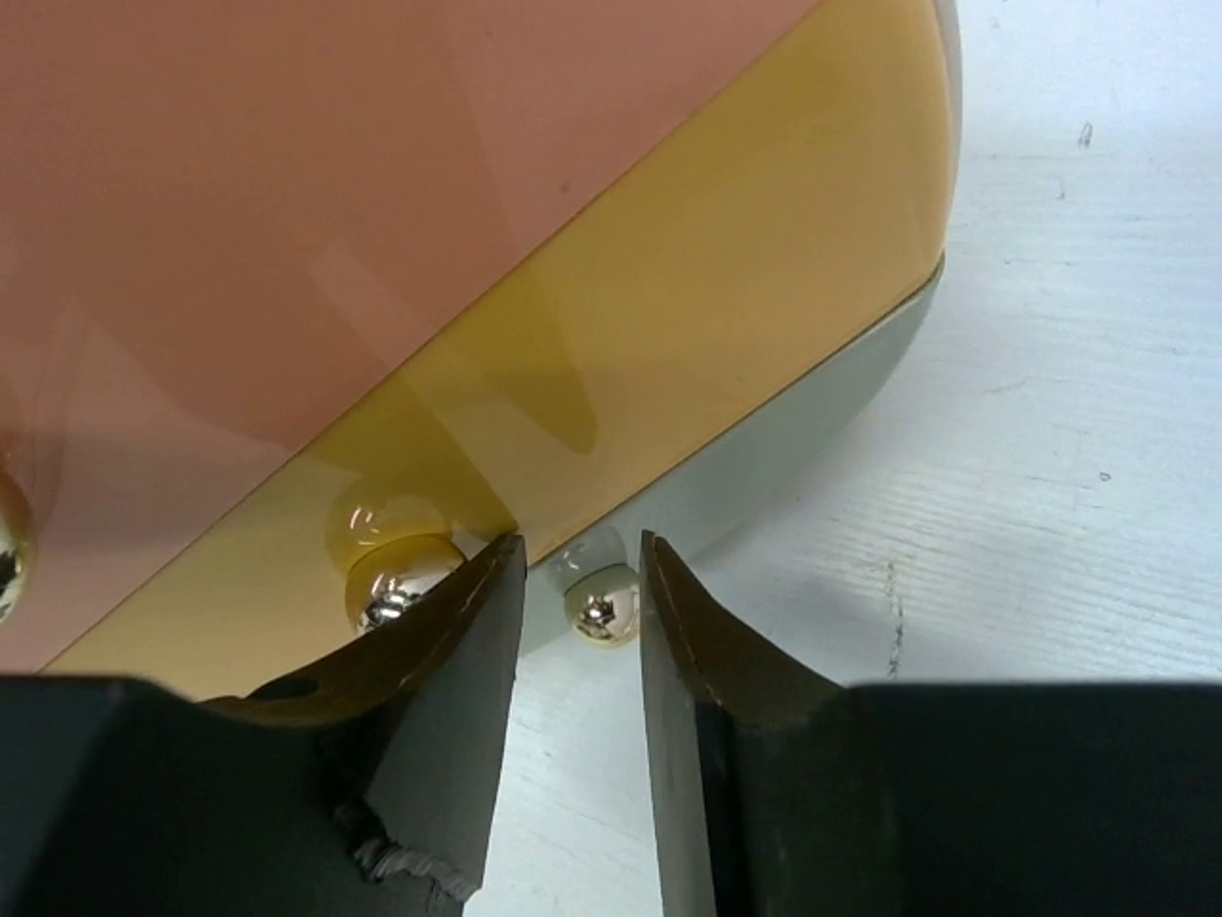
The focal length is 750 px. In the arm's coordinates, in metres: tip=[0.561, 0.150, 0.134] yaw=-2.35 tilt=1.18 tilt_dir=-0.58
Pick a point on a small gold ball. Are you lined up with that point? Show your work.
Small gold ball: pixel (598, 610)
Spot straight below the gripper: (738, 596)
Error right in the picture ≈ -0.019 m
Error up in the picture ≈ -0.008 m
Picture right, in the arm's axes = (cos(yaw), sin(yaw)) = (cos(-2.35), sin(-2.35)) = (-0.703, -0.711)
Picture up, in the arm's axes = (-sin(yaw), cos(yaw)) = (0.711, -0.703)
Move = error right × picture right + error up × picture up = -0.019 × (-0.703, -0.711) + (-0.008) × (0.711, -0.703) = (0.008, 0.019) m
Goal = tip + move = (0.561, 0.150) + (0.008, 0.019) = (0.569, 0.169) m
Length of the move = √(0.008² + 0.019²) = 0.021 m
Lined up (within 0.02 m)? 0.021 ≥ 0.02, so no
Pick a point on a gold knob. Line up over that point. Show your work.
Gold knob: pixel (392, 585)
Spot straight below the gripper: (738, 596)
Error right in the picture ≈ -0.018 m
Error up in the picture ≈ -0.009 m
Picture right, in the arm's axes = (cos(yaw), sin(yaw)) = (cos(-2.35), sin(-2.35)) = (-0.703, -0.711)
Picture up, in the arm's axes = (-sin(yaw), cos(yaw)) = (0.711, -0.703)
Move = error right × picture right + error up × picture up = -0.018 × (-0.703, -0.711) + (-0.009) × (0.711, -0.703) = (0.006, 0.019) m
Goal = tip + move = (0.561, 0.150) + (0.006, 0.019) = (0.567, 0.169) m
Length of the move = √(0.006² + 0.019²) = 0.01992 m
Lined up before moving (within 0.02 m)? 0.01992 < 0.02, so yes
